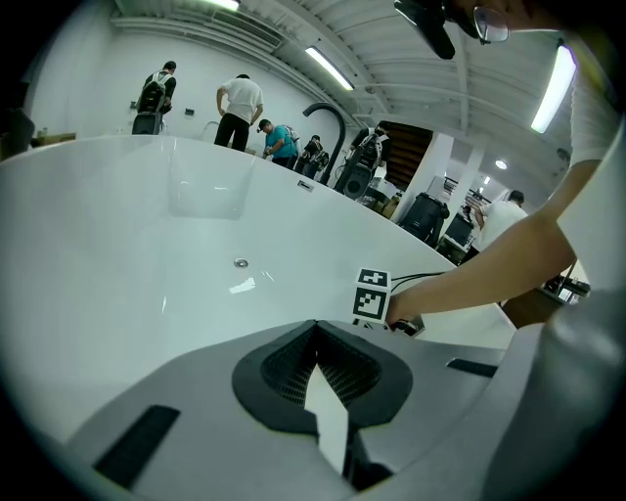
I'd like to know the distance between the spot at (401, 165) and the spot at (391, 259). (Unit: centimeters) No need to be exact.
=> Around 458 centimeters, point to point.
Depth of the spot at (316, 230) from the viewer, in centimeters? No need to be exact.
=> Around 56 centimeters.
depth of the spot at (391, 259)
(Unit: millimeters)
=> Roughly 380 millimeters.
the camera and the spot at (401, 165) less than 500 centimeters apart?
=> yes
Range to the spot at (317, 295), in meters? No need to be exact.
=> The depth is 0.54 meters.
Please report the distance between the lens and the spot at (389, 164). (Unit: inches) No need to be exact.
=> I'd estimate 151 inches.
